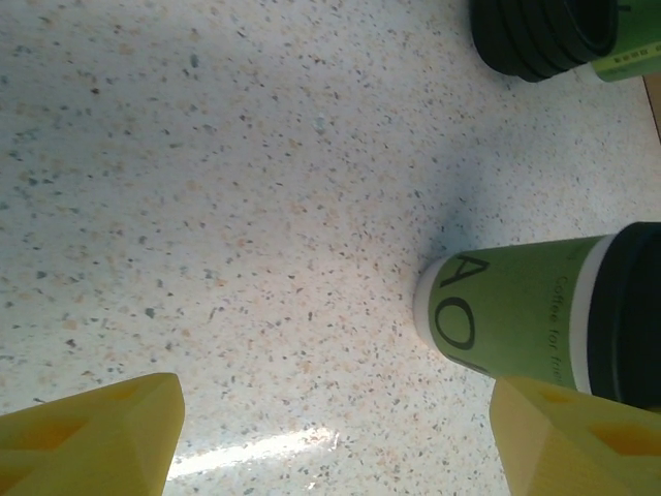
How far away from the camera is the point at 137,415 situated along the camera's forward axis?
0.075 meters

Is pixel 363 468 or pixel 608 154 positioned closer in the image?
pixel 363 468

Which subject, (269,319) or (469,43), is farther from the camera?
(469,43)

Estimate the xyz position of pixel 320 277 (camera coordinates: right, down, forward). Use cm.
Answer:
(-0.5, 1.5, 20.0)

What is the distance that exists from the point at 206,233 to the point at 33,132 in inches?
2.69

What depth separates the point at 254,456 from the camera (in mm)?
180

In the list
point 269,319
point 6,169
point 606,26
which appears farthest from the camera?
point 606,26

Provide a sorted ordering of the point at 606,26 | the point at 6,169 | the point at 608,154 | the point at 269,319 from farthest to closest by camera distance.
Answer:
the point at 608,154 > the point at 606,26 > the point at 269,319 > the point at 6,169

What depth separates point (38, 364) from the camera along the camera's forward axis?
13.8 cm

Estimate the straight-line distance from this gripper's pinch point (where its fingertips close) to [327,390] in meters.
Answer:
0.114

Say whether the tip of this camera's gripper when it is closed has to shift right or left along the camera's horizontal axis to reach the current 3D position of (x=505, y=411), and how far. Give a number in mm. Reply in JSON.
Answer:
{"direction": "right", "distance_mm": 36}

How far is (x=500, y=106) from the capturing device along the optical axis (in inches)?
11.04

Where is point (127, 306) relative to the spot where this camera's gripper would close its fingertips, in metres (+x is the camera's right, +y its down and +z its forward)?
(-0.079, -0.012, 0.060)

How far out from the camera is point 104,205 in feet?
0.490

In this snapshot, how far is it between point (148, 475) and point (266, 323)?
0.106 meters

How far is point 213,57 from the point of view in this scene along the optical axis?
172mm

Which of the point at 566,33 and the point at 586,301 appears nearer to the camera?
the point at 586,301

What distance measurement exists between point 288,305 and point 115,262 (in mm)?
76

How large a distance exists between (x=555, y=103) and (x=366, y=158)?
0.667ft

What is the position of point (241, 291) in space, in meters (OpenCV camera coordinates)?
(-0.039, 0.020, 0.178)

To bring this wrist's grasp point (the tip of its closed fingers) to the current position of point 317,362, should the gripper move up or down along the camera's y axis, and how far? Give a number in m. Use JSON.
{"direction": "down", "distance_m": 0.022}

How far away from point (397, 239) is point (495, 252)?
52mm

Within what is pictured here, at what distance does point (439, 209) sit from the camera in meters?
0.246

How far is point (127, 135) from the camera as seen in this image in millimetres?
154

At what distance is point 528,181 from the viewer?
0.297m

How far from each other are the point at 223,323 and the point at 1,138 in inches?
4.03

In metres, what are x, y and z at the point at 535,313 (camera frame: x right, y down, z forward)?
(0.083, 0.027, 0.161)
